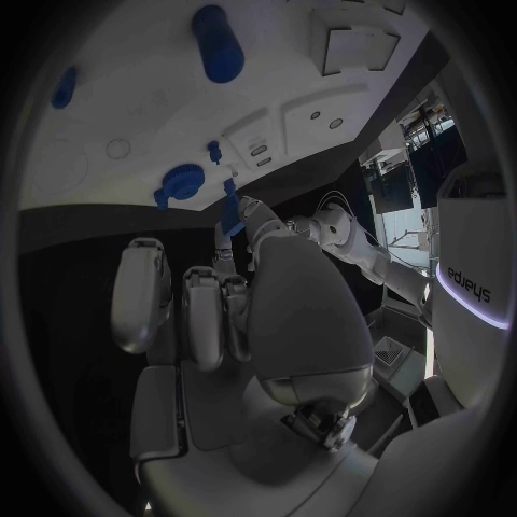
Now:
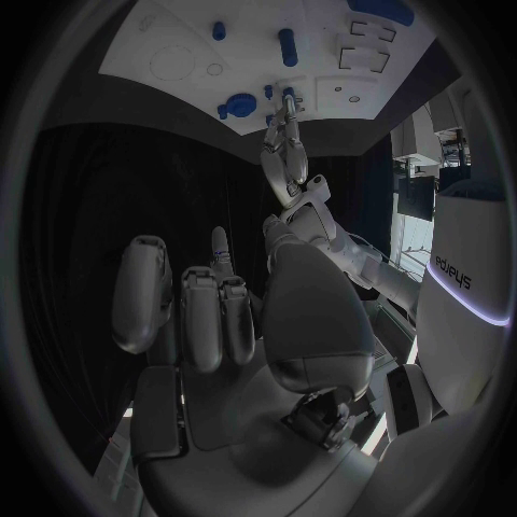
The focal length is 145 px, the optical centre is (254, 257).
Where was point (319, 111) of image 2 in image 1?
[289, 154]
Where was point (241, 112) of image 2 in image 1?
[185, 192]
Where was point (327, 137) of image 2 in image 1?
[300, 177]
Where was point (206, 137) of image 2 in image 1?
[159, 225]
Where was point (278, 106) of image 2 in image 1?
[234, 166]
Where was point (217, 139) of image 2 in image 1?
[173, 223]
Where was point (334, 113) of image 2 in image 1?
[308, 150]
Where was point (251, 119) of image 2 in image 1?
[205, 191]
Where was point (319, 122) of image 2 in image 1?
[290, 166]
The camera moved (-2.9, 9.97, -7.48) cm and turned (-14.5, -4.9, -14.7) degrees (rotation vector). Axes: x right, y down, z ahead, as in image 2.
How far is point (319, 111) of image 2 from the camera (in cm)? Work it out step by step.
Same point in image 1: (289, 154)
Lens distortion: too large to triangulate
Estimated depth: about 25.6 cm
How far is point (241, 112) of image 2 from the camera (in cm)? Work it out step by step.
Same point in image 1: (185, 192)
Lens distortion: too large to triangulate
Estimated depth: about 24.0 cm
